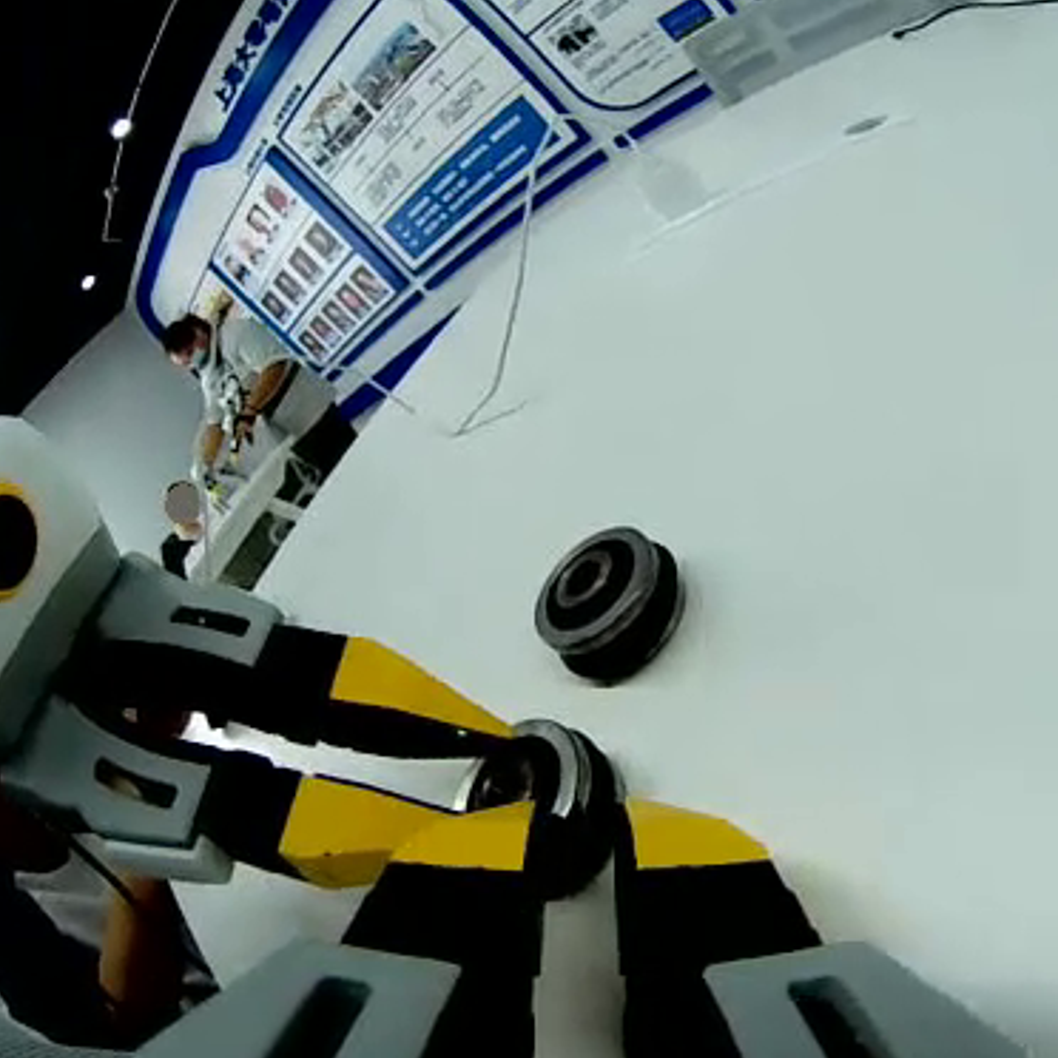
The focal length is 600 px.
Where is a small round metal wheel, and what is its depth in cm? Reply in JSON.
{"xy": [610, 607], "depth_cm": 15.8}
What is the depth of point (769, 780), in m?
0.11
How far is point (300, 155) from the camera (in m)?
2.26
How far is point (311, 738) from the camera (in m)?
0.14
